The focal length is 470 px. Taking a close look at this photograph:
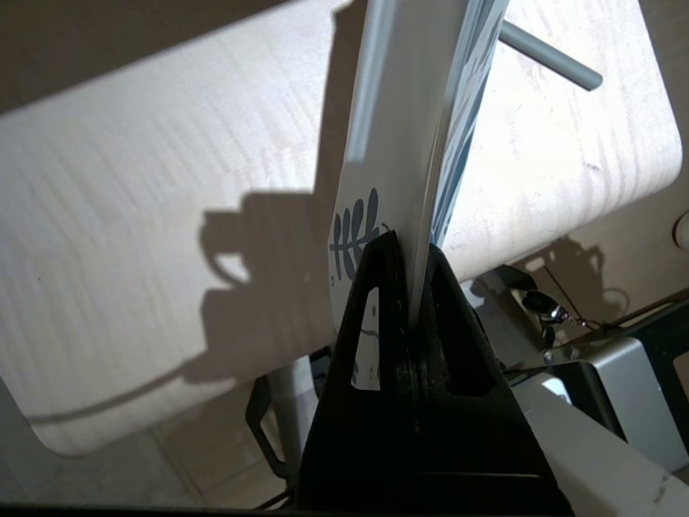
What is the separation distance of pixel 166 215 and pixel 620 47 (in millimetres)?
310

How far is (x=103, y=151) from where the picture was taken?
27.4cm

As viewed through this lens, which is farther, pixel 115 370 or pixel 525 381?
pixel 525 381

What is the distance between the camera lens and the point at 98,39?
269mm

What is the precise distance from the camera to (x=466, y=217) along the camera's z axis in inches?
11.88

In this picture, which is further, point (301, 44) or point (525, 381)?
point (525, 381)

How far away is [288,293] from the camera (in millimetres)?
295

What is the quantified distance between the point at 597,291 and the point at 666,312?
730 mm

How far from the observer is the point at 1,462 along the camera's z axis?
0.985m

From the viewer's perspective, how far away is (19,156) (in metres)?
0.269

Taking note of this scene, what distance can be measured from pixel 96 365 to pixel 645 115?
1.278 ft

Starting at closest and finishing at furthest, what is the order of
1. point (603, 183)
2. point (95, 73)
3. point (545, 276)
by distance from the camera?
point (95, 73) < point (603, 183) < point (545, 276)

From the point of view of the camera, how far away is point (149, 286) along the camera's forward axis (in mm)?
285

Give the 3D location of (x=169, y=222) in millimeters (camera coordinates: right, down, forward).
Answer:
(-104, -21, 282)

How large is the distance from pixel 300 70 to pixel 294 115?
0.027m

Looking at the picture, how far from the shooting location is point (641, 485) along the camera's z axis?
0.257 metres

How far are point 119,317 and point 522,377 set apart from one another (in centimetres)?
35.0

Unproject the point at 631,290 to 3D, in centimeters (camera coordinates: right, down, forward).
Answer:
(69.6, 7.7, 109.7)

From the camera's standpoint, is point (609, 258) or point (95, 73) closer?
point (95, 73)

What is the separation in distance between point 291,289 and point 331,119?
107mm

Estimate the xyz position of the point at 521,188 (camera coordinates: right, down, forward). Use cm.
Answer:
(11.7, -4.6, 30.4)

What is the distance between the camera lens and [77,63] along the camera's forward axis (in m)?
0.269

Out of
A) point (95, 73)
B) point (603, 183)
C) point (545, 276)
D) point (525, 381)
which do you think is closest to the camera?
point (95, 73)
